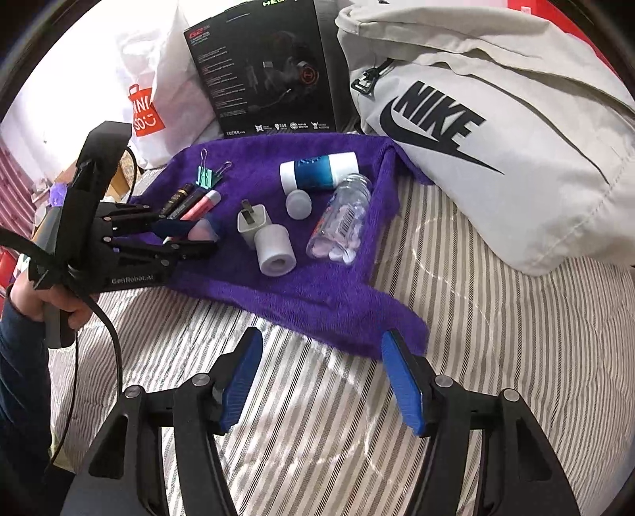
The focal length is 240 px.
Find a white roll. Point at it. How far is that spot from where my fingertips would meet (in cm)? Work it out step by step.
Where the fingertips would meet: pixel (324, 337), depth ≈ 12.9 cm
White roll: pixel (276, 258), depth ≈ 18.1 cm
Forward = object depth − fingertip depth = 18.1 − 12.9 = 5.2 cm
Right of the fingertips ≈ -3.6 cm
Down from the fingertips ≈ -4.5 cm
Straight-line distance = √(forward² + right² + down²) = √(5.2² + (-3.6)² + (-4.5)²) = 7.8 cm
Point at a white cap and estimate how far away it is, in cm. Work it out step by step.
Location: (298, 201)
Edges: (285, 204), (311, 204)
Size in pixels = 311 − 285 = 26 px
Actual size ≈ 2.3 cm
Distance = focal length × actual size ÷ size in pixels = 240 × 2.3 ÷ 26 = 21.2 cm
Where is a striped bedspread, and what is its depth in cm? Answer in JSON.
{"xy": [320, 439], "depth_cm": 13.1}
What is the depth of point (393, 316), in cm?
13.9
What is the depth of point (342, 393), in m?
0.146
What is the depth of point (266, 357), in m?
0.167
